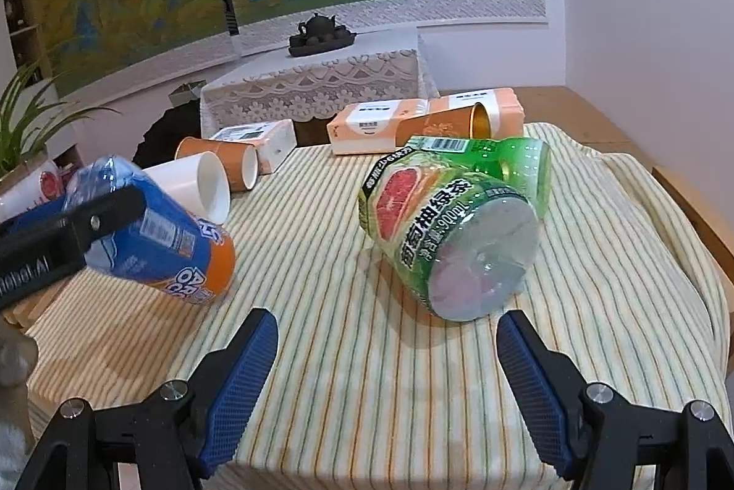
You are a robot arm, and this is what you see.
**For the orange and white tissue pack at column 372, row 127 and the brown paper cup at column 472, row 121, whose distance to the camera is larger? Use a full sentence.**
As for the orange and white tissue pack at column 372, row 127 and the brown paper cup at column 472, row 121, the farther away is the orange and white tissue pack.

